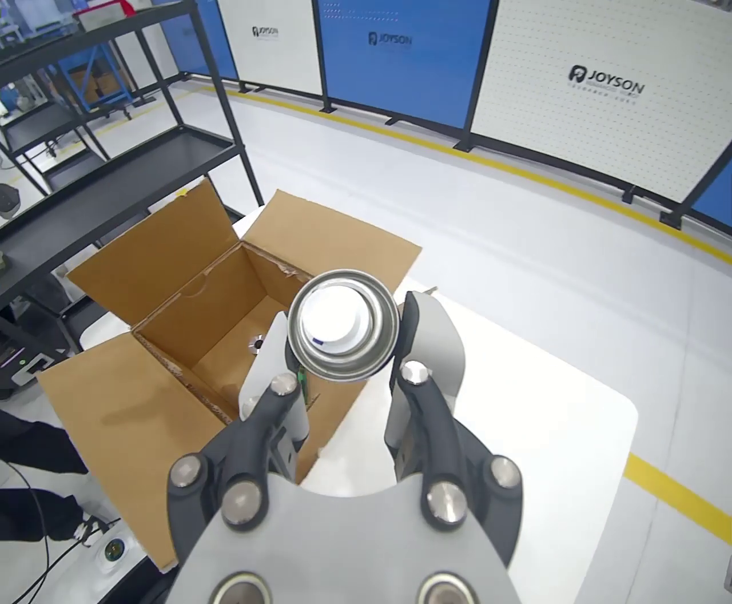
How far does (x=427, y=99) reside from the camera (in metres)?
2.120

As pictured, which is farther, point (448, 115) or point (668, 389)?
point (448, 115)

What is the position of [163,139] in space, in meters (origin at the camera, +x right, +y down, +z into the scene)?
(-0.685, -0.555, 0.892)

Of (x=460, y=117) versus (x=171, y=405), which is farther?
(x=460, y=117)

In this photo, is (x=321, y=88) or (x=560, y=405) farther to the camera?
(x=321, y=88)

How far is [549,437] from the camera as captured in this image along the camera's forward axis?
0.436 meters

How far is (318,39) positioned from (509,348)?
294.9 centimetres

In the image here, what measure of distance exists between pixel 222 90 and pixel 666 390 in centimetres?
188.4

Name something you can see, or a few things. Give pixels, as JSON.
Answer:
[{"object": "can", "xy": [342, 325]}]

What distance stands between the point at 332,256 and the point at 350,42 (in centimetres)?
262.7

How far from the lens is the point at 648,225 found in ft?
5.196

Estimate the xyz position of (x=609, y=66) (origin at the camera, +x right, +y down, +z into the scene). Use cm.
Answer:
(138.6, -133.9, 138.7)

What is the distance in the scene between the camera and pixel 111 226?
0.642 metres

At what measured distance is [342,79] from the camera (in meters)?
2.350

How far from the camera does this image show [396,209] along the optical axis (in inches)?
66.76

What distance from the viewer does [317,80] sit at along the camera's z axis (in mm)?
2458

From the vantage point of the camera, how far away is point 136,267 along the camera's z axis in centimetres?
37.7

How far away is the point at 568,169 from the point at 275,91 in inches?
118.80
